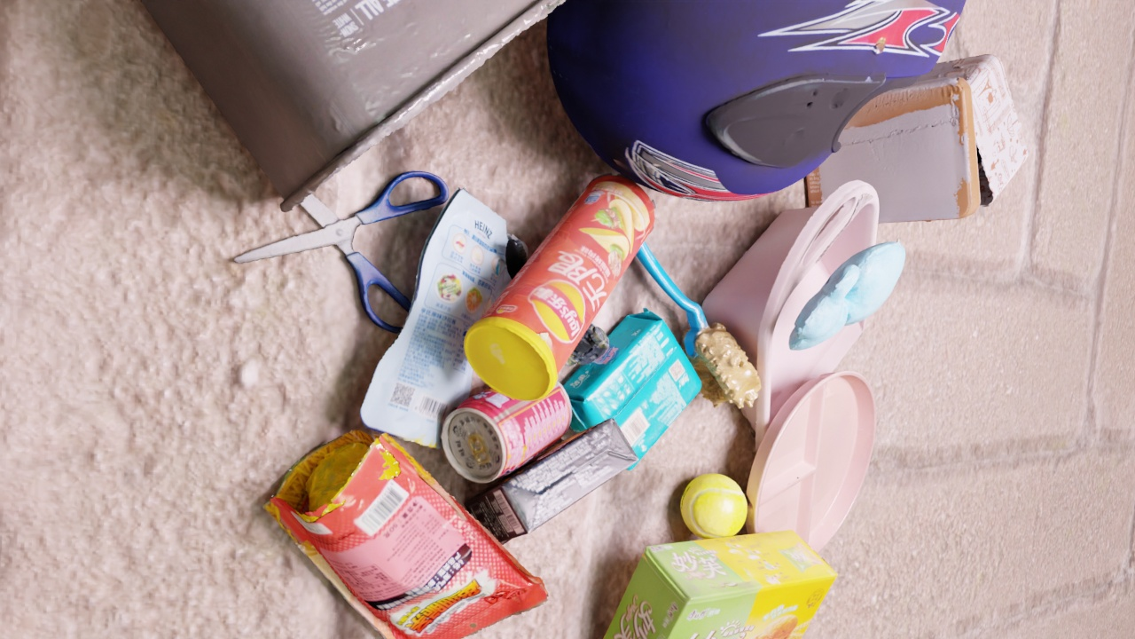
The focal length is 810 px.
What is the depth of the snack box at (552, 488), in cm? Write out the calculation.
Edge pixels: (483, 525), (625, 438)
Actual span across the line of sight ≈ 13.7 cm
Span in the image = √((625 - 483)² + (525 - 438)²) = 167 px
Distance from the camera = focal length × actual span / span in the image = 810 × 13.7 / 167 = 66.4 cm
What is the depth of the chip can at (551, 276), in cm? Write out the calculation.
Edge pixels: (645, 191), (489, 386)
Actual span across the line of sight ≈ 19.5 cm
Span in the image = √((645 - 489)² + (386 - 191)²) = 250 px
Distance from the camera = focal length × actual span / span in the image = 810 × 19.5 / 250 = 63.2 cm
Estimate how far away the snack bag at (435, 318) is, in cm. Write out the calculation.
Edge pixels: (491, 209), (400, 438)
Actual span across the line of sight ≈ 19.2 cm
Span in the image = √((491 - 400)² + (438 - 209)²) = 246 px
Distance from the camera = focal length × actual span / span in the image = 810 × 19.2 / 246 = 63.2 cm
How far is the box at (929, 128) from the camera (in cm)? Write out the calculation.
Edge pixels: (805, 178), (1013, 177)
Actual span across the line of sight ≈ 21.2 cm
Span in the image = √((1013 - 805)² + (178 - 177)²) = 208 px
Distance from the camera = focal length × actual span / span in the image = 810 × 21.2 / 208 = 82.6 cm
